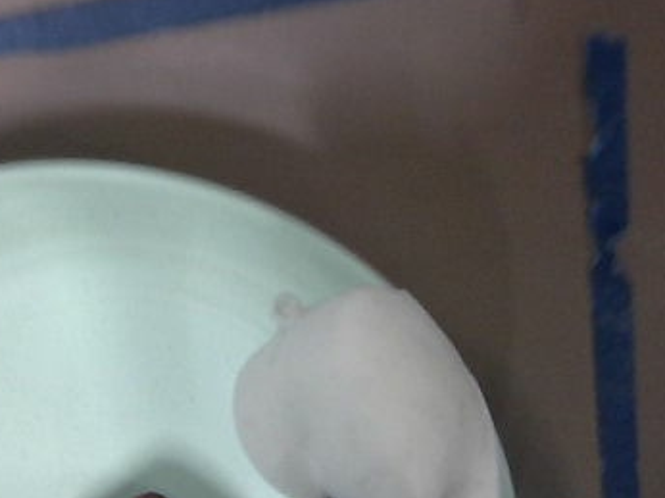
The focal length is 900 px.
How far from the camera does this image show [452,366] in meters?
0.171

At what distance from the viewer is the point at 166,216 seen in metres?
0.208

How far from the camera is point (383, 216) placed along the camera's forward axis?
214 mm

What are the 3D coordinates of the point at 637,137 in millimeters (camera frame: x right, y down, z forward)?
(68, -25, 200)

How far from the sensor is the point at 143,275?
220mm

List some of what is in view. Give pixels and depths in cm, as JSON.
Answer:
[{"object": "white bun", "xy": [358, 414], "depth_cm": 15.6}]

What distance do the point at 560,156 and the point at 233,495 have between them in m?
0.124

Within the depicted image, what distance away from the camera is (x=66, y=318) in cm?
22.8

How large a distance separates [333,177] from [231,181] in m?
0.024

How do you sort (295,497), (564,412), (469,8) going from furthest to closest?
(564,412) > (469,8) > (295,497)

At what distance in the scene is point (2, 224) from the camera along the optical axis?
212 millimetres

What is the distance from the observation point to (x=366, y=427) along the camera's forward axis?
0.505 ft

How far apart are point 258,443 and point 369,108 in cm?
7.8

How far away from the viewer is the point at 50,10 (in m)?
0.199

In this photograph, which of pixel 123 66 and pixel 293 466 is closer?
pixel 293 466

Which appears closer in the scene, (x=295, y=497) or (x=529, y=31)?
(x=295, y=497)

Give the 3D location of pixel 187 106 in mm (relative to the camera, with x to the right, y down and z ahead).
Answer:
(-33, -33, 206)

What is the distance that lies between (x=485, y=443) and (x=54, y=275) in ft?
0.378
